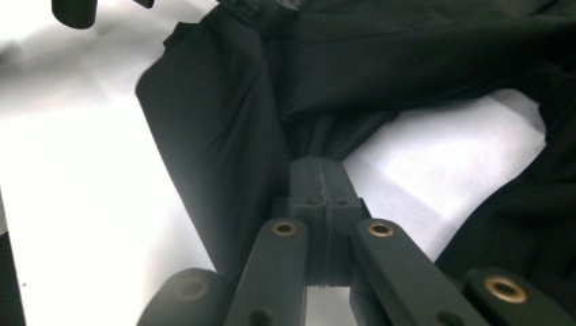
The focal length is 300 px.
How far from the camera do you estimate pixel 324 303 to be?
0.297ft

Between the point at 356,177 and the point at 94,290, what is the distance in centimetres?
12.3

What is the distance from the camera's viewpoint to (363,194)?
0.123 metres

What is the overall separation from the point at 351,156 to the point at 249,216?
48 mm

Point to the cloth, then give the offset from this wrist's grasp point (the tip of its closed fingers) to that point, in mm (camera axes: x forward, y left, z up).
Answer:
(224,122), offset (35, 40, 26)

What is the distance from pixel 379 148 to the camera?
0.119 metres

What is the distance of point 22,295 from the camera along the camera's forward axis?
0.434 ft

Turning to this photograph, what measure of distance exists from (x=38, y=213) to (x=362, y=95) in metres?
0.175

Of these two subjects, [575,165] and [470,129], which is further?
[470,129]

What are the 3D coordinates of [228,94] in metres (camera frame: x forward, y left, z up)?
(0.157, 0.031, 0.036)

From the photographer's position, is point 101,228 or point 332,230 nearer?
point 332,230

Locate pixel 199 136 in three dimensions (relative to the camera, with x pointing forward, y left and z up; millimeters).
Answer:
(146, 44, 13)

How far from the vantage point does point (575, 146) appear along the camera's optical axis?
94mm

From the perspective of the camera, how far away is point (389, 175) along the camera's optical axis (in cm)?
12.6

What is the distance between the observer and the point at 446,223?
0.375ft

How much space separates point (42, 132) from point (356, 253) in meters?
0.204

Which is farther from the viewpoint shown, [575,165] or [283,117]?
[283,117]

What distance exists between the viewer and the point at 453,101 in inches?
4.95
